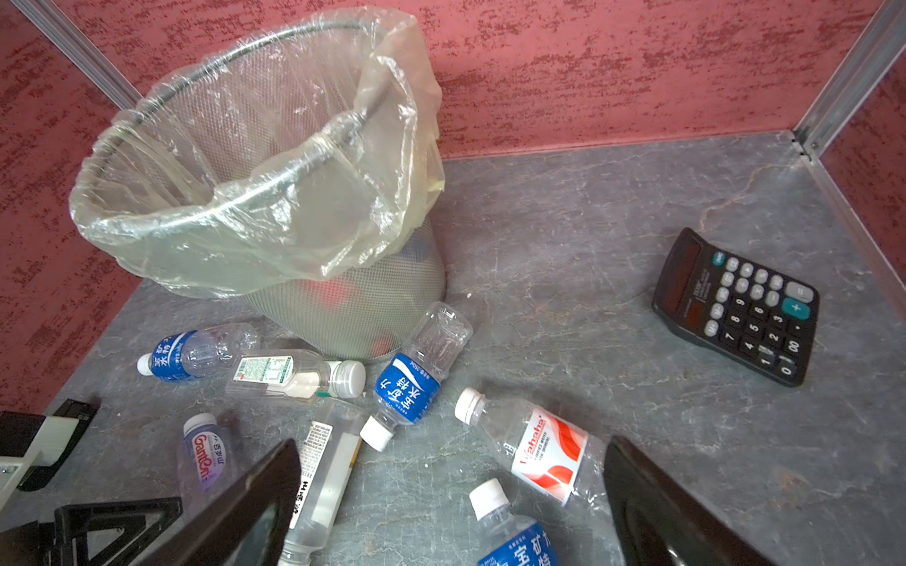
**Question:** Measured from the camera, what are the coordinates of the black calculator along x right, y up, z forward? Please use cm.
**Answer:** (30.4, -3.1, 34.0)

